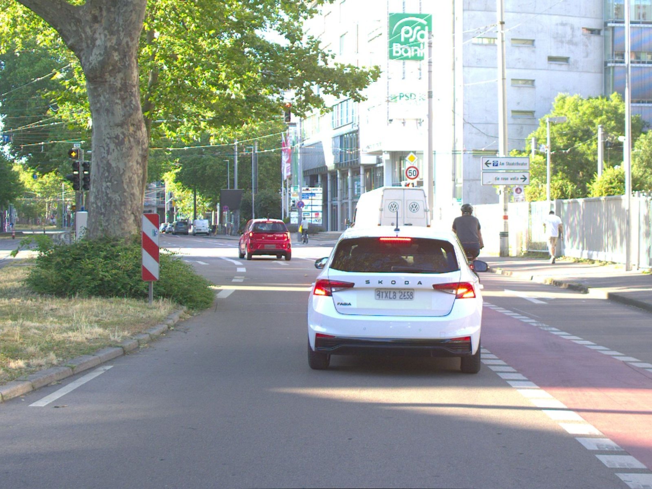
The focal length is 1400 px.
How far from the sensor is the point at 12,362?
517 inches

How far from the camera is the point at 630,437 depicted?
9.97m

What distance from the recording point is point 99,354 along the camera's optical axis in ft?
46.3

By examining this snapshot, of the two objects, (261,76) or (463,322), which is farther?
(261,76)

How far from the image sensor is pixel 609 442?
9640mm

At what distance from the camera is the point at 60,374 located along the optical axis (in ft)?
40.9

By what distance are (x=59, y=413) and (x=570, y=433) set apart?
3838 mm

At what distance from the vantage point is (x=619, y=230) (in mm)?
40796

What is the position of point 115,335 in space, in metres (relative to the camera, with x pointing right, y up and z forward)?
(-2.43, -1.04, 16.21)

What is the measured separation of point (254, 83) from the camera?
28.9 metres

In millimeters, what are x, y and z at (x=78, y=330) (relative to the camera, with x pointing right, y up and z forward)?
(-2899, -1001, 16397)

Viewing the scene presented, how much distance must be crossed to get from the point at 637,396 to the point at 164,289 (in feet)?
33.7

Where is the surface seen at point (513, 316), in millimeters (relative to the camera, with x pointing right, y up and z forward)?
(2965, -1140, 22089)

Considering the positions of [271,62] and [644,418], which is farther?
[271,62]

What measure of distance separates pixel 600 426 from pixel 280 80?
905 inches

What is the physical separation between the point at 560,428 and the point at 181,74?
73.2 feet

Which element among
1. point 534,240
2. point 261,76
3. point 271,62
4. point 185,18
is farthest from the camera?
point 534,240

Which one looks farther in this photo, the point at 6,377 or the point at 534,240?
the point at 534,240

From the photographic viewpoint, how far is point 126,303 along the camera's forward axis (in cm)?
2068

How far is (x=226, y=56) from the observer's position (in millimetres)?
29774

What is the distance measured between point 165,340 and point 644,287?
50.5 ft

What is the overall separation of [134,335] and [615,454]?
7990 millimetres

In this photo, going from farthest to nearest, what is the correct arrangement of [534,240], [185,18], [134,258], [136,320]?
[534,240]
[185,18]
[134,258]
[136,320]
